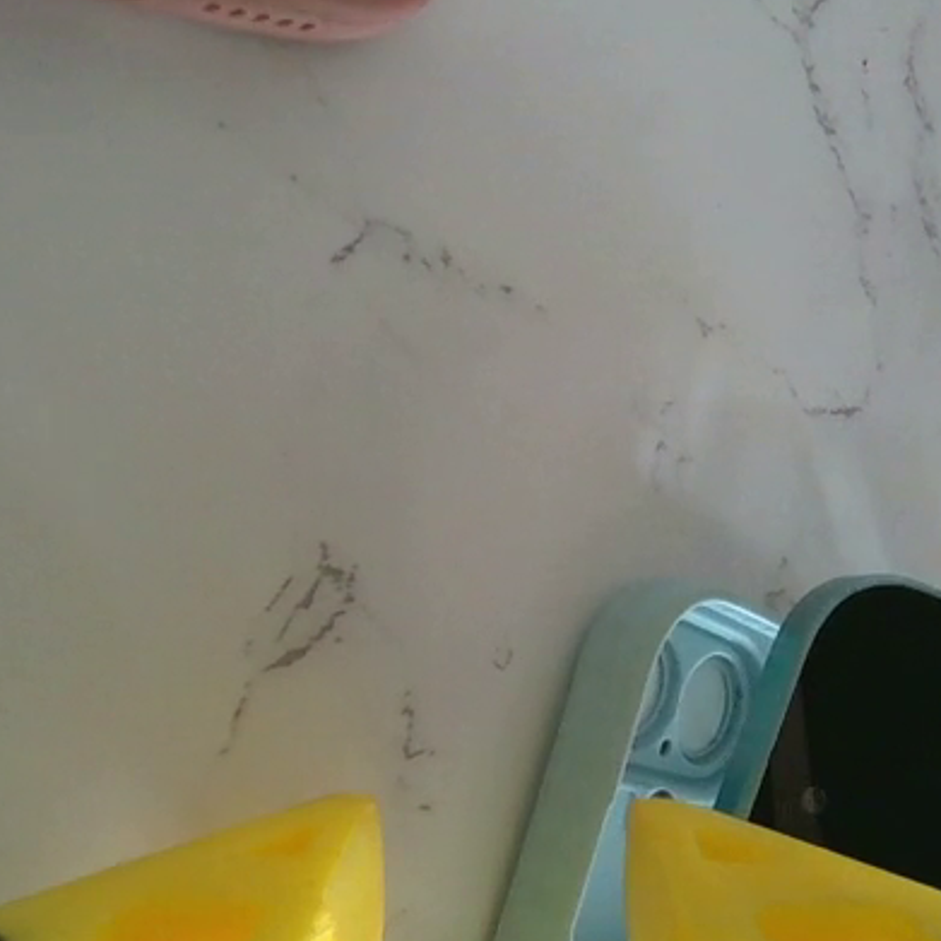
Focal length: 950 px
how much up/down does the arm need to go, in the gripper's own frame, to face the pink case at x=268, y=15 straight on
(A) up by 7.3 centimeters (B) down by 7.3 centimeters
(A)
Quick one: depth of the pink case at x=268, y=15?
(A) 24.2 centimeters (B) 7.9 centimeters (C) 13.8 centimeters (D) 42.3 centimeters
(B)
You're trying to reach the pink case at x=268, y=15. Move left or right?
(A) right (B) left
(B)
